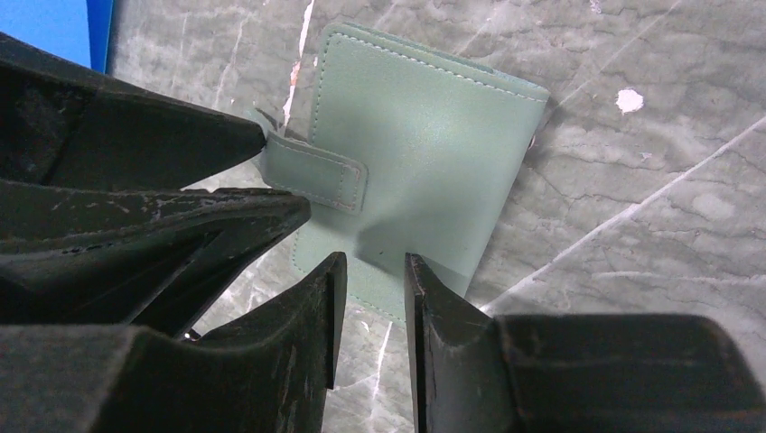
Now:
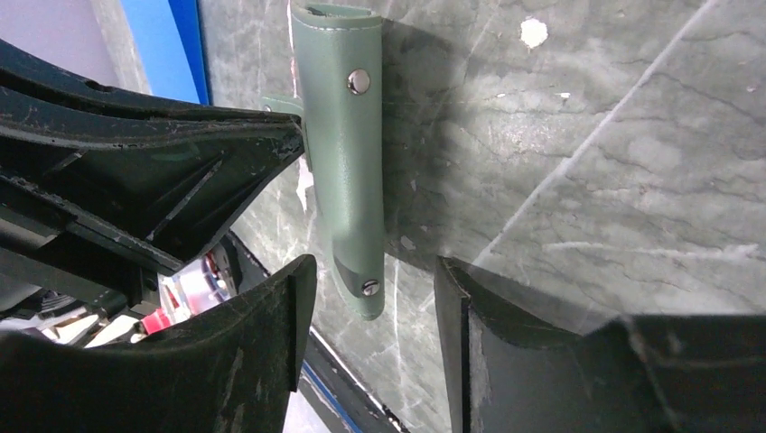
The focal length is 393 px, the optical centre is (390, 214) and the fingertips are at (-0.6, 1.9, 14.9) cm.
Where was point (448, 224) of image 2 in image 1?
[487, 253]
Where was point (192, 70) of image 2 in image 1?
[92, 43]
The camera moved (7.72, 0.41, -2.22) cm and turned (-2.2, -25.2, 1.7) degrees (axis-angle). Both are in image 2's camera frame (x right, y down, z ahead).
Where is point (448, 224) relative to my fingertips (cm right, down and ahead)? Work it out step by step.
In image 1: (487, 253)
Lens distortion: small
Without the rotation = (487, 253) rotated by (2.2, 25.2, -1.7) degrees = (709, 239)
Shift in x = 709 - 448 = 261 px
Pixels from centre = 709 - 390 = 319 px
Depth = (focal length * move right - pixels from centre * move ahead) / shift = (393 * 7.72 - 319 * (-2.22)) / 261 = (3033.96 - (-708.18)) / 261 = 3742.14 / 261 = 14.3 cm
Right of the camera = (x - centre x) * depth / focal length = (448 - 390) * 14.3 / 393 = 2.1 cm
Down from the camera = (y - centre y) * depth / focal length = (224 - 214) * 14.3 / 393 = 0.4 cm
From the fingertips = (right, down, depth) - fingertips = (2.1, 0.4, 14.3) - (-0.6, 1.9, 14.9) = (2.7, -1.5, -0.6) cm
Would the fingertips close on that exact spot? maybe
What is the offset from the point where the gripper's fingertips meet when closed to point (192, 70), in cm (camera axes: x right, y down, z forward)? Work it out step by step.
In image 1: (92, 43)
Lens distortion: small
Without the rotation = (92, 43) rotated by (2.2, 25.2, -1.7) degrees = (300, 64)
Shift in x = 300 - 192 = 108 px
Pixels from centre = 300 - 390 = -90 px
Depth = (focal length * move right - pixels from centre * move ahead) / shift = (393 * 7.72 - (-90) * (-2.22)) / 108 = (3033.96 - 199.8) / 108 = 2834.16 / 108 = 26.2 cm
Right of the camera = (x - centre x) * depth / focal length = (192 - 390) * 26.2 / 393 = -13.2 cm
Down from the camera = (y - centre y) * depth / focal length = (70 - 214) * 26.2 / 393 = -9.6 cm
From the fingertips = (right, down, depth) - fingertips = (-13.2, -9.6, 26.2) - (-0.6, 1.9, 14.9) = (-12.6, -11.5, 11.3) cm
Would the fingertips close on that exact spot? no
